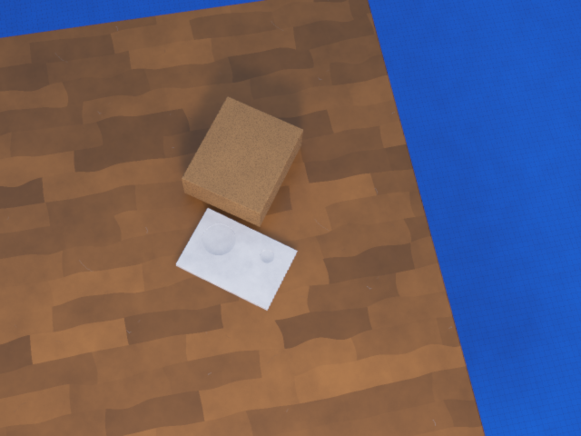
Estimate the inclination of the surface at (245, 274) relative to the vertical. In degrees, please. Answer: 90°
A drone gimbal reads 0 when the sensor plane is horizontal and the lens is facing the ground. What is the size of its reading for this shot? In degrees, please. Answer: 20°
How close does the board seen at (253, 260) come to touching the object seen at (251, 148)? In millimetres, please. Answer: 9 mm
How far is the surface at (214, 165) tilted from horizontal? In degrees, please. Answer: 0°
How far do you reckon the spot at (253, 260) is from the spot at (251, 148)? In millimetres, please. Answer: 165 mm
